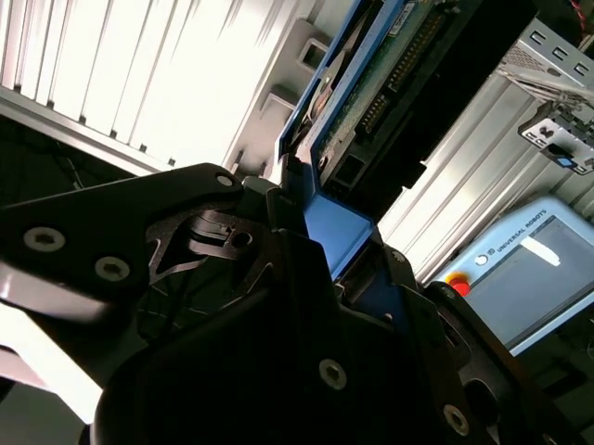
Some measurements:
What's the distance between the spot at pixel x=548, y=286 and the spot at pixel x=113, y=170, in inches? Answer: I'd say 54.2 in.
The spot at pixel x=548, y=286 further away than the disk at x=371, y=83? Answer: yes
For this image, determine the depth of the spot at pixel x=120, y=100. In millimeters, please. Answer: Somewhere near 445 mm.
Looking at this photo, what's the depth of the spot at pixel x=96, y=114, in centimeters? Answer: It's roughly 45.3 cm from the lens.
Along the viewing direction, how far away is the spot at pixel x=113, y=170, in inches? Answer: Around 54.0 in.
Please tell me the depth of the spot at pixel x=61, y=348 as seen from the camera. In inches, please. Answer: The spot at pixel x=61, y=348 sits about 2.4 in away.
